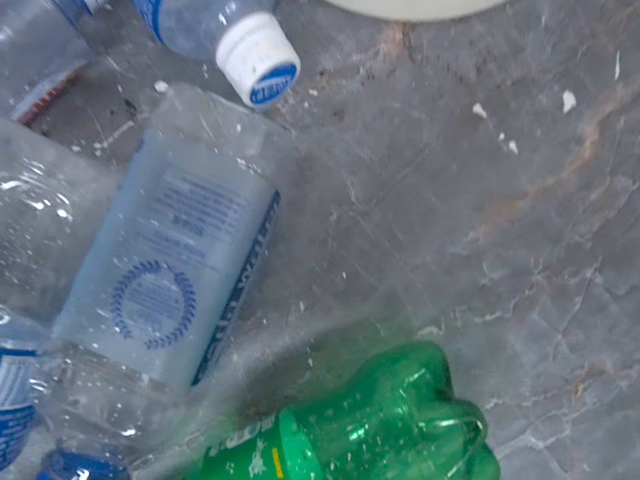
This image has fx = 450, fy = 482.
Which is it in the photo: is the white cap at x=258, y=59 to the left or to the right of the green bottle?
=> left
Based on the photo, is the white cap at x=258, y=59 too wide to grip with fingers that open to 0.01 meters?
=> Yes.
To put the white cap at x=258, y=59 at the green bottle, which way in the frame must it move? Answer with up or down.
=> down
